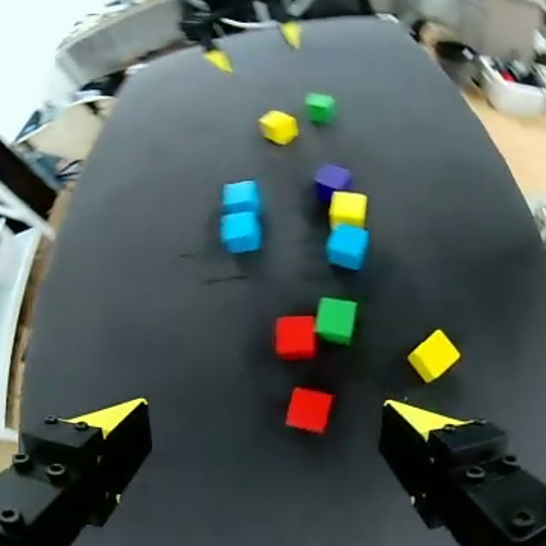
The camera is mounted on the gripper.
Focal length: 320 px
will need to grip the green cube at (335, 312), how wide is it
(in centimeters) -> 3.2 cm
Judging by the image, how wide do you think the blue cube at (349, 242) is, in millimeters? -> 36 mm
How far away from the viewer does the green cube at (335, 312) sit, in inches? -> 10.4 in
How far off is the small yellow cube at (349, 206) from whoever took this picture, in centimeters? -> 30.1 cm
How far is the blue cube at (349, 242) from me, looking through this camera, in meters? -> 0.285 m
